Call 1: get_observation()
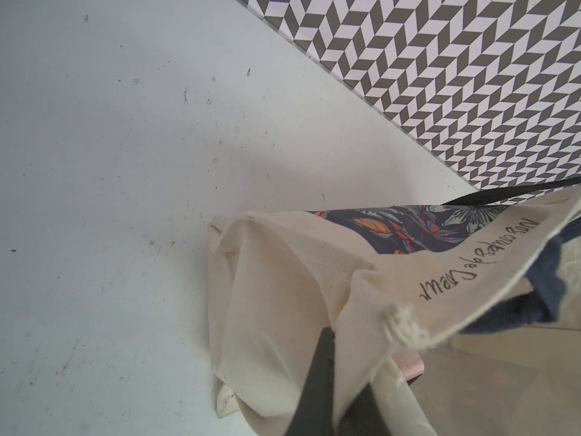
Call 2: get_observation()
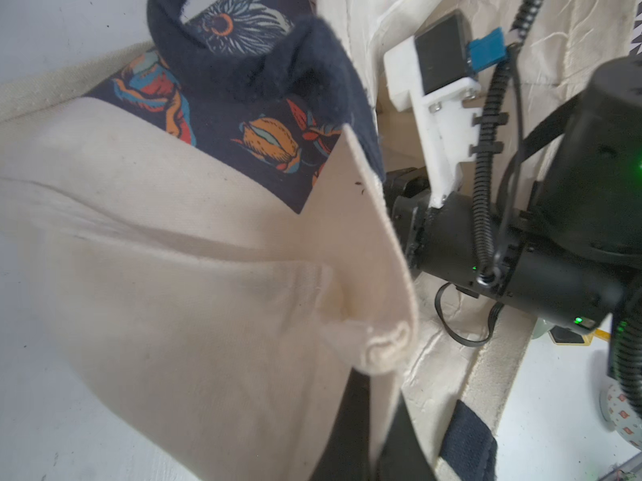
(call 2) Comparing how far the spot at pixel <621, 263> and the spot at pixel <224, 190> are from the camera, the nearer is the spot at pixel <621, 263>.
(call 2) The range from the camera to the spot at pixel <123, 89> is 6.6 inches.
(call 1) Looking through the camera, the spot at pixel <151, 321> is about 8.4 inches away.
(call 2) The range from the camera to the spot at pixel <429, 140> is 6.1 inches.
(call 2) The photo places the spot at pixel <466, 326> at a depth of 7.7 inches.
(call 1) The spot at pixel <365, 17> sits 13.8 inches from the camera.
